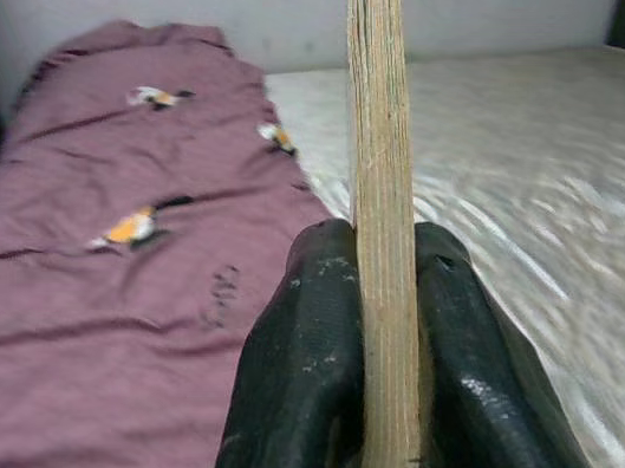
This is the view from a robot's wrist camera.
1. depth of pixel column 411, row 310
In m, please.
approx. 0.067 metres
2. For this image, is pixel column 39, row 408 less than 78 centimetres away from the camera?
yes
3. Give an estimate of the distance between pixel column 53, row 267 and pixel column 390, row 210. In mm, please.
approx. 562 millimetres
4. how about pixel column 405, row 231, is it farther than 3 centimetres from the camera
yes
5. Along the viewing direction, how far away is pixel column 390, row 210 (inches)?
approx. 2.8 inches
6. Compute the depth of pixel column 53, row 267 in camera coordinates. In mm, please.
approx. 546 millimetres
